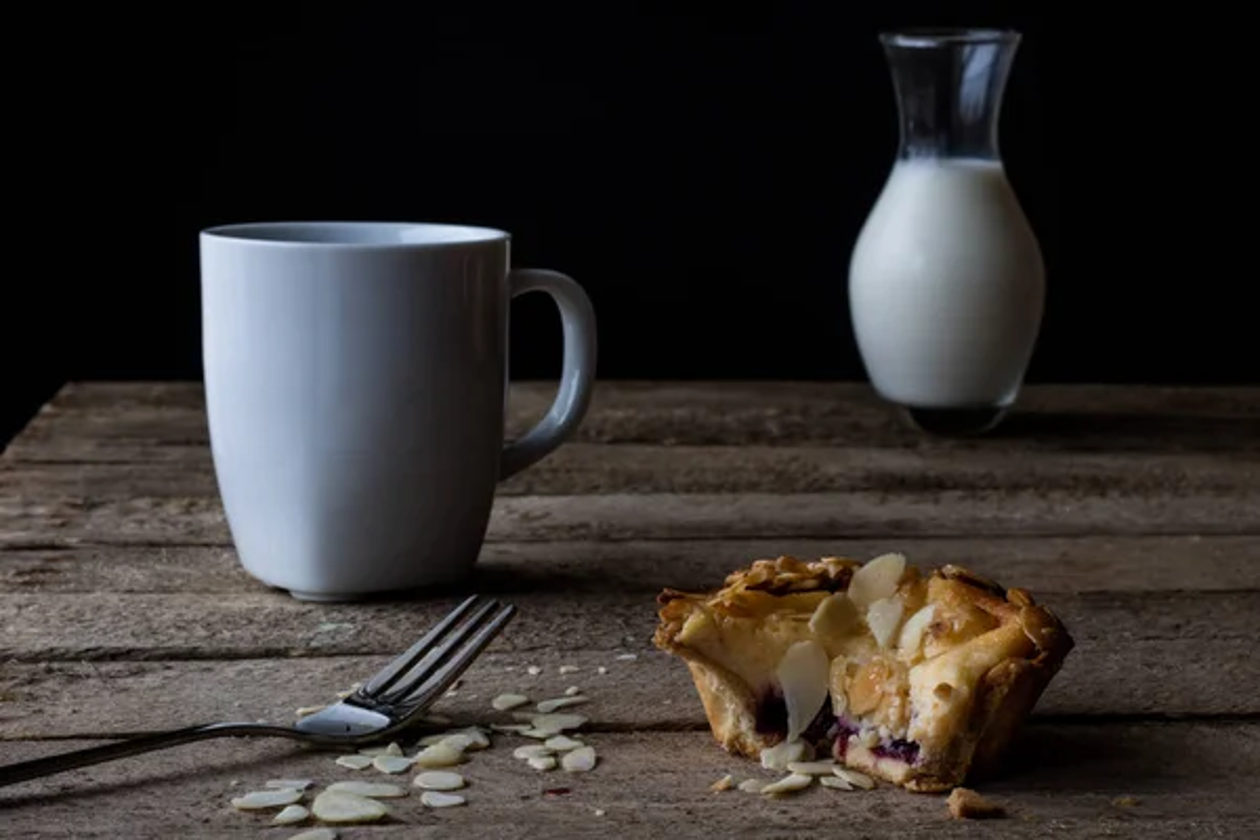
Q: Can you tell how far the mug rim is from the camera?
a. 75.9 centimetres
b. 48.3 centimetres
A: a
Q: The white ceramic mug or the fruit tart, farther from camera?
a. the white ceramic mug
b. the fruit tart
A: a
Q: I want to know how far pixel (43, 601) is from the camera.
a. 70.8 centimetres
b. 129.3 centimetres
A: a
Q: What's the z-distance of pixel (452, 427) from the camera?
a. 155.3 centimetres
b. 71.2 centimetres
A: b
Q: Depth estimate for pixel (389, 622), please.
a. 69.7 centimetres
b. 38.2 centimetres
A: a
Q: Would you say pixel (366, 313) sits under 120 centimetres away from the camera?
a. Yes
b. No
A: a
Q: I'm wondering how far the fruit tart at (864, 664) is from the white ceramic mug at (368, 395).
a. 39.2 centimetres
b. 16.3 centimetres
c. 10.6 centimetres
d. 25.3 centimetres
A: b
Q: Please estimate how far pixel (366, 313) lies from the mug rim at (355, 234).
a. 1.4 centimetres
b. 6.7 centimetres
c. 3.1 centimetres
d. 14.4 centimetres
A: b
